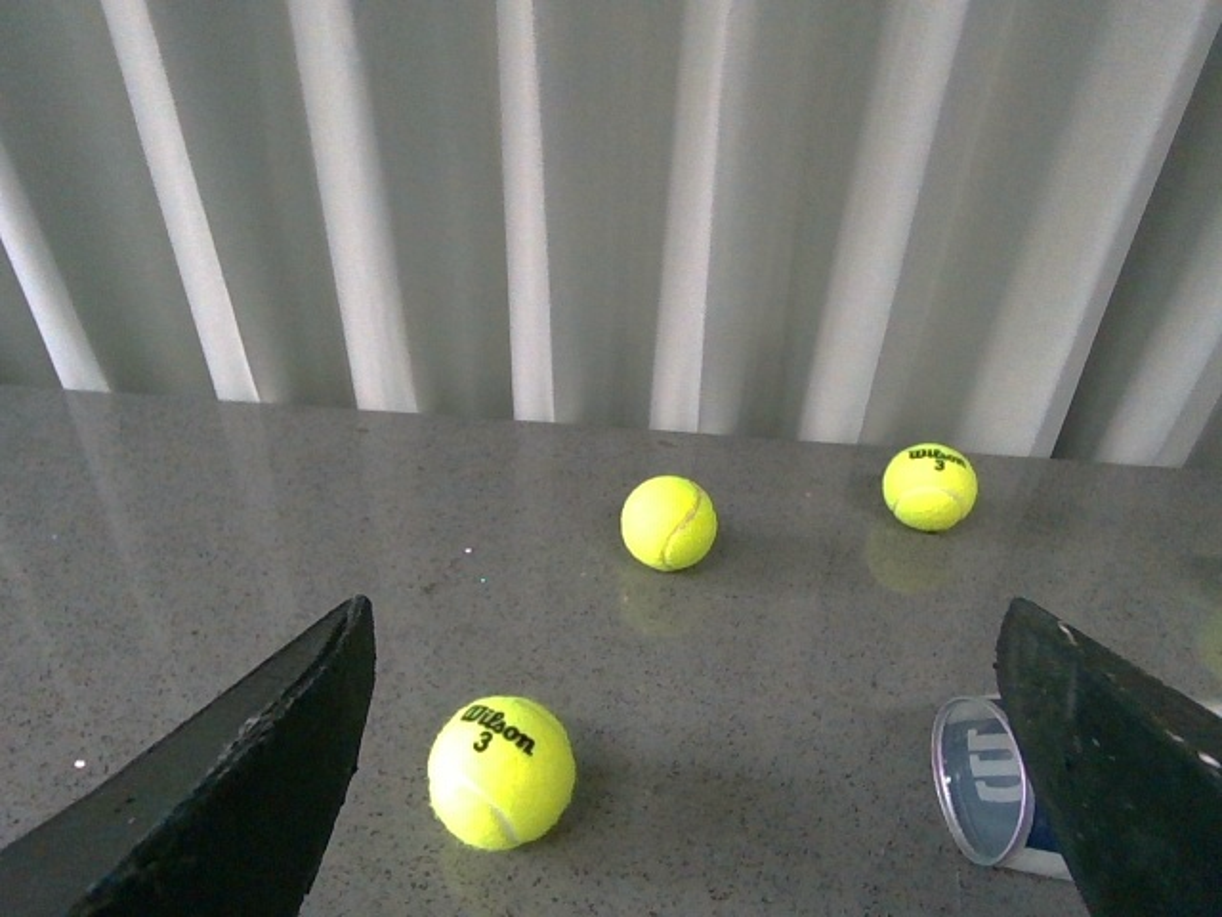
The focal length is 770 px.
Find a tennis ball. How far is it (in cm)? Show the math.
Position in the image: (503, 772)
Opposite edges: (502, 698), (502, 849)
Size in pixels = 849 - 698 = 151 px
True size: about 6.4 cm
Depth = focal length * true size / size in pixels = 770 * 6.4 / 151 = 32.6 cm
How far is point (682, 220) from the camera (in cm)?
61.9
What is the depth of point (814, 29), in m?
0.547
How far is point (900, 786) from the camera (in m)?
0.396
